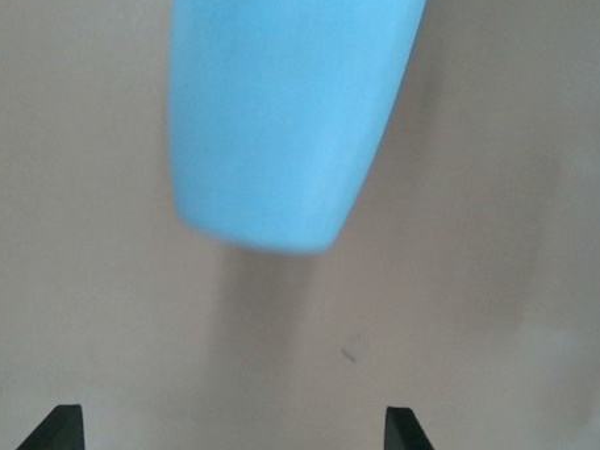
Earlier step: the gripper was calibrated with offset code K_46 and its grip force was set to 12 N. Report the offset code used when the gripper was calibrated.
The offset code was K_46.

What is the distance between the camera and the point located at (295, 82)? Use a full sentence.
In camera coordinates, the point located at (295, 82) has a depth of 18.7 cm.

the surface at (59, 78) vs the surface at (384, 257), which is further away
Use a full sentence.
When the surface at (59, 78) and the surface at (384, 257) are compared by camera distance, the farther is the surface at (384, 257).

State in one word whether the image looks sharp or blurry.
Blurry

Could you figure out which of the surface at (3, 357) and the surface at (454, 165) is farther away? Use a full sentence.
Of the surface at (3, 357) and the surface at (454, 165), the one sitting further away is the surface at (454, 165).

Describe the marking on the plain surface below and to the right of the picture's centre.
There is a small, dark, slanted mark on the surface.

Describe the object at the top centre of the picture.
It is a smooth, light blue object that tapers towards a rounded lower end.

